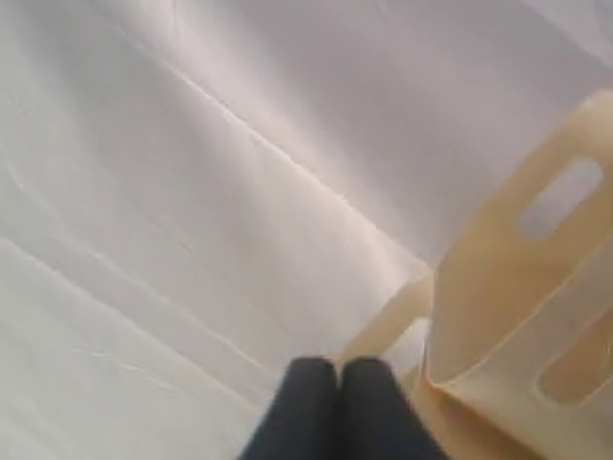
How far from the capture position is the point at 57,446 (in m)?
0.990

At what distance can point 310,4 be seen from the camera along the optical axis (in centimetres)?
75.5

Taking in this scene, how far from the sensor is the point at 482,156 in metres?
0.767

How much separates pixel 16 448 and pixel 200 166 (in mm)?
412

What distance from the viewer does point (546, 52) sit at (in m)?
0.727

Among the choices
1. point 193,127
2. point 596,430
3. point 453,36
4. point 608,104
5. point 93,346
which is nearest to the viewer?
point 596,430

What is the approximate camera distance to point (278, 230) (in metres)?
0.840

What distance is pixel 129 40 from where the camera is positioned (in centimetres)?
79.8

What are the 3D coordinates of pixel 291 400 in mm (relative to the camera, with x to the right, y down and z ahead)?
(-2, 20, 103)

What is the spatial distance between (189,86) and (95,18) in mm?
104

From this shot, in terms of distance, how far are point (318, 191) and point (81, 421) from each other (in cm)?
38.6

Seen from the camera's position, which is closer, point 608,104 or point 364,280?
point 608,104

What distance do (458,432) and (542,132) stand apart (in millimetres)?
360

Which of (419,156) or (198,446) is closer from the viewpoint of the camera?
(419,156)

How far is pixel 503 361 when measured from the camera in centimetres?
40.4

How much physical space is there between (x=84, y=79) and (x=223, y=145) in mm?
145

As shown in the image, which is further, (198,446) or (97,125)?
(198,446)

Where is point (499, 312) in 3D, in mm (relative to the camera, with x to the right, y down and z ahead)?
(131, 56, 595)

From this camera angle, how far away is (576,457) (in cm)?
43.2

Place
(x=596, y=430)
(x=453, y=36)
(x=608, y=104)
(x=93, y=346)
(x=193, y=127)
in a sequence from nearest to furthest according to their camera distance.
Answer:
(x=596, y=430)
(x=608, y=104)
(x=453, y=36)
(x=193, y=127)
(x=93, y=346)

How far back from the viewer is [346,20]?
2.469 feet

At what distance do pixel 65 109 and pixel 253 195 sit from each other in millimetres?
198

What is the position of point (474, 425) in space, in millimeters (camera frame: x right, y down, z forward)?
(91, 105, 478)
